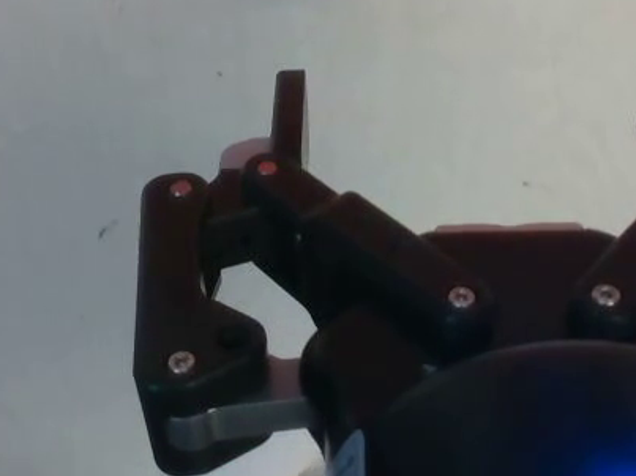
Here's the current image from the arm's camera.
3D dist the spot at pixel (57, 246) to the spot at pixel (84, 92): 101 mm
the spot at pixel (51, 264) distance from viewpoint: 538 mm
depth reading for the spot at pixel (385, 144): 497 mm
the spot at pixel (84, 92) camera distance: 469 mm
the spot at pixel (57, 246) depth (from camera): 530 mm
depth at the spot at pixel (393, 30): 455 mm
